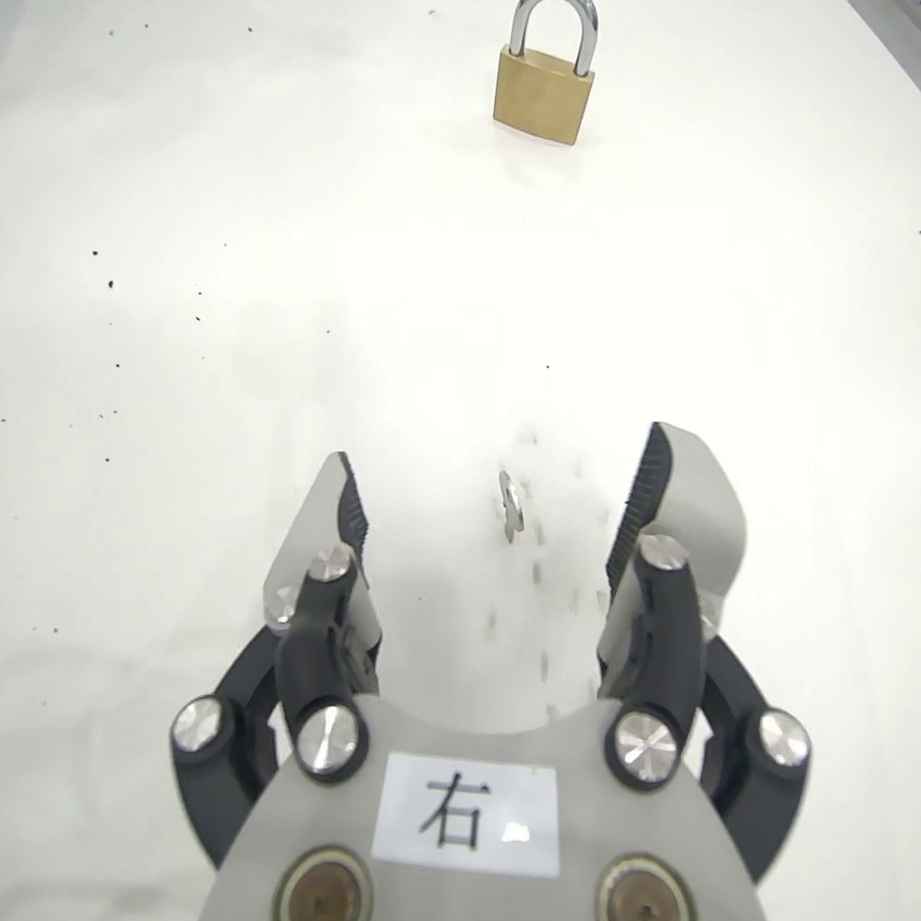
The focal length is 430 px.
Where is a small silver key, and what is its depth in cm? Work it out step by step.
Location: (510, 516)
Edges: (508, 472), (515, 534)
Size in pixels = sqrt((515 - 508)**2 + (534 - 472)**2) = 62 px
Actual size ~ 2.2 cm
Distance = focal length * actual size / size in pixels = 430 * 2.2 / 62 = 15.3 cm
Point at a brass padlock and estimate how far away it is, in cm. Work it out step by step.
Location: (543, 102)
Edges: (500, 59), (592, 72)
Size in pixels = sqrt((592 - 500)**2 + (72 - 59)**2) = 93 px
Actual size ~ 4.3 cm
Distance = focal length * actual size / size in pixels = 430 * 4.3 / 93 = 19.9 cm
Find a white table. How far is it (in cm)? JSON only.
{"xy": [157, 264], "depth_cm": 18.0}
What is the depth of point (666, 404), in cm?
17.1
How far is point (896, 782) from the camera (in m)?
0.136
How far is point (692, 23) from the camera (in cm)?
24.9
